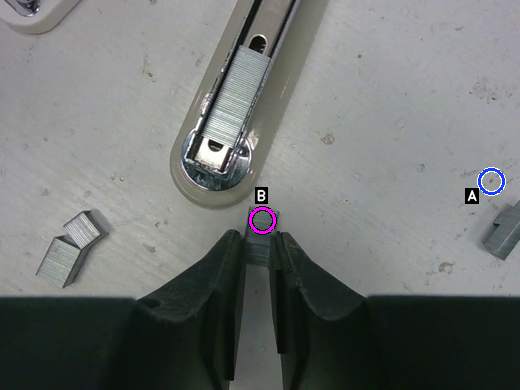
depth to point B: 15.2 centimeters
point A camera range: 15.6 centimeters
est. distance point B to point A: 10.5 centimeters
